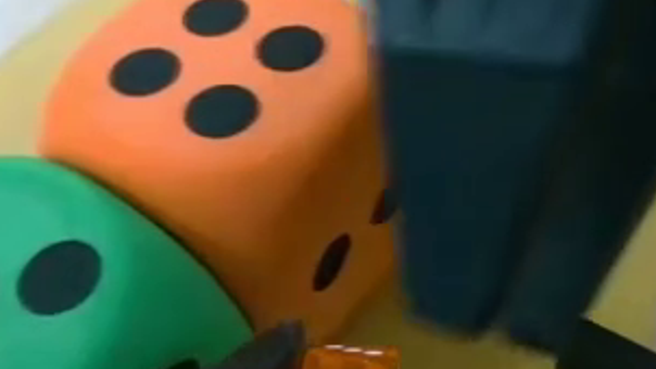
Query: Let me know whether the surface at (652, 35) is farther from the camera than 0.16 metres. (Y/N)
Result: N
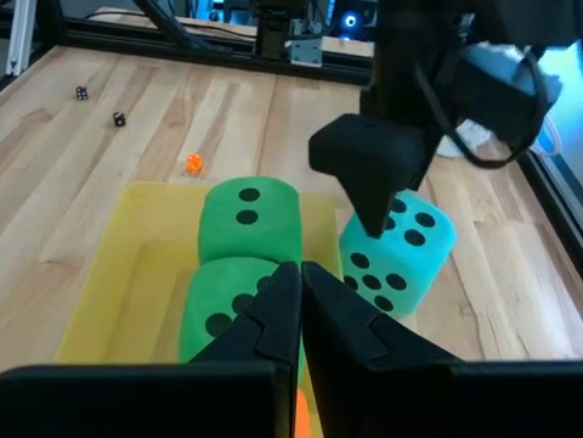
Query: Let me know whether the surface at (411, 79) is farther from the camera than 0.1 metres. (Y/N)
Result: Y
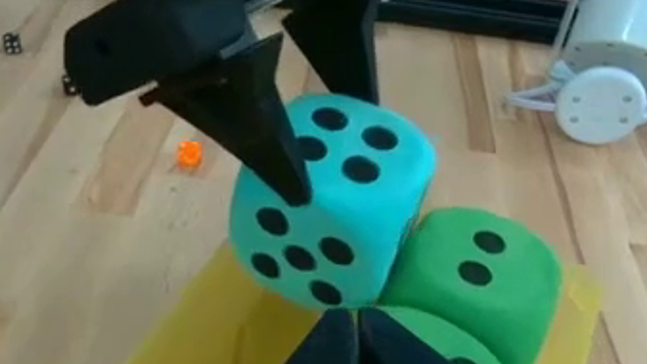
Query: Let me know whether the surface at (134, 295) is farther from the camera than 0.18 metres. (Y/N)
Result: Y
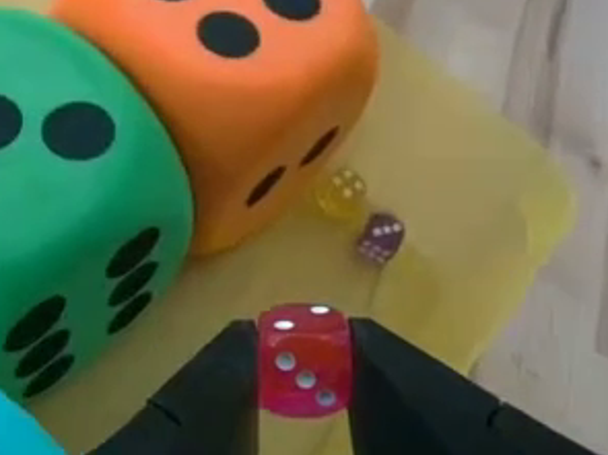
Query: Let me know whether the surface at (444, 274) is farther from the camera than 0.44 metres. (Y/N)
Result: N
